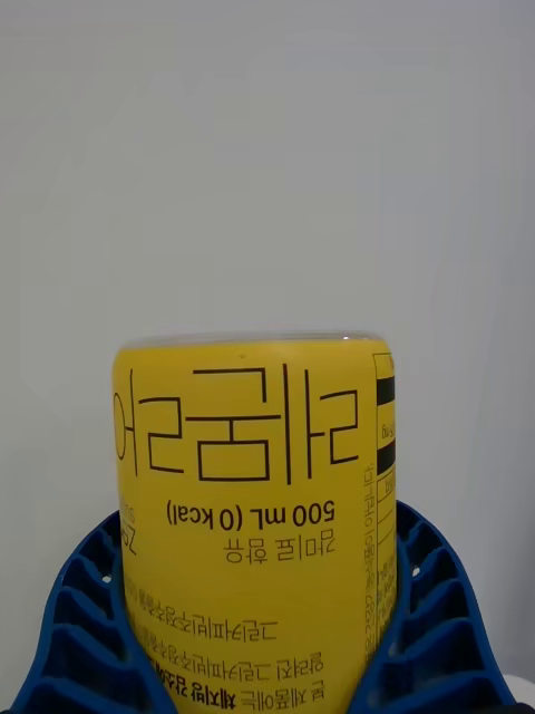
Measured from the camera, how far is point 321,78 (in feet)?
0.993

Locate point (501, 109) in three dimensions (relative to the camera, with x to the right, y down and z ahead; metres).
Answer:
(0.209, -0.222, 0.387)

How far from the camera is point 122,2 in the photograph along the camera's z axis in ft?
0.848

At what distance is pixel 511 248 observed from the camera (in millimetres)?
412

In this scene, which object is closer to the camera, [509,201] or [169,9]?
[169,9]

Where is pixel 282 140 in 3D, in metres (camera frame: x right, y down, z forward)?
(0.011, -0.147, 0.292)

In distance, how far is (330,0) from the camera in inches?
12.10

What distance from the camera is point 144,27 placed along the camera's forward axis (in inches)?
10.31

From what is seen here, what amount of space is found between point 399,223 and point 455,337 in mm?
123

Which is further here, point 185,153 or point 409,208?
point 409,208

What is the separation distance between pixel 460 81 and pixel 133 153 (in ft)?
0.932

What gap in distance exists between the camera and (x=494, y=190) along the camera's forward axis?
0.392 m

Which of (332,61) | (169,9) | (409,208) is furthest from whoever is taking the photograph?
(409,208)

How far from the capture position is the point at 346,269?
322 millimetres

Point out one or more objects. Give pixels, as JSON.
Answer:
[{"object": "PET bottle", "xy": [256, 501]}]

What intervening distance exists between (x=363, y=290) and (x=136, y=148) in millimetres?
184

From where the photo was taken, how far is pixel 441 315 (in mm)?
387

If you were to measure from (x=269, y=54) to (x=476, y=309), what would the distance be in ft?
0.905
